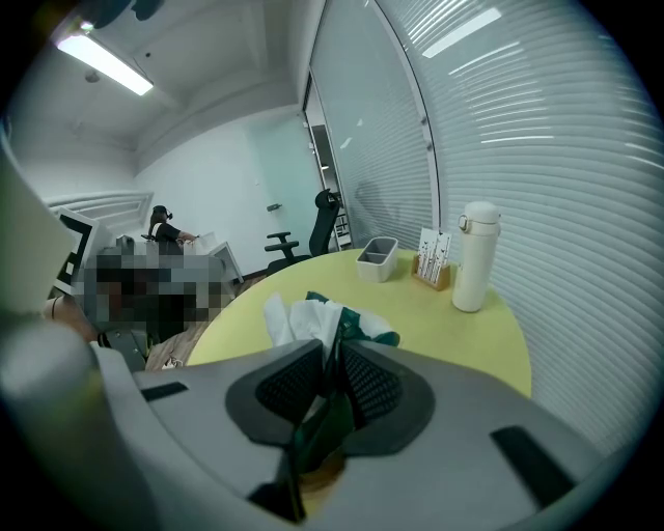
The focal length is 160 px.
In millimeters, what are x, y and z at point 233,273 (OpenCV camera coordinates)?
(-1506, 171, 2107)

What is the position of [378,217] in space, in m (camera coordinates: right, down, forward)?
(0.275, -0.280, 0.936)

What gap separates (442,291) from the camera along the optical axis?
0.318 metres

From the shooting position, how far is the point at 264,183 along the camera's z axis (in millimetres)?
1856

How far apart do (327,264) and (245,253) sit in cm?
195.6

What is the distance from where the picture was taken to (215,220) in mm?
1834

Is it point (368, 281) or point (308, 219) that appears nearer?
point (368, 281)

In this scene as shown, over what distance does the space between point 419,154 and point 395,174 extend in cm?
17.8

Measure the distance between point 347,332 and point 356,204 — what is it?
121.1 cm

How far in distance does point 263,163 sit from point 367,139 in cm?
167.1

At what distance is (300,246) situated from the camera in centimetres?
223.3

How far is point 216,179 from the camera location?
167.2cm

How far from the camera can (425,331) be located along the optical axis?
0.245 meters

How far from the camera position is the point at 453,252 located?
0.488 m

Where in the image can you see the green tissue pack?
(374,329)

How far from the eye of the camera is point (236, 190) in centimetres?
179.1

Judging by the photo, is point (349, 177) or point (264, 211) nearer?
point (349, 177)

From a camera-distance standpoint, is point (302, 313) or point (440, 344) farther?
point (440, 344)
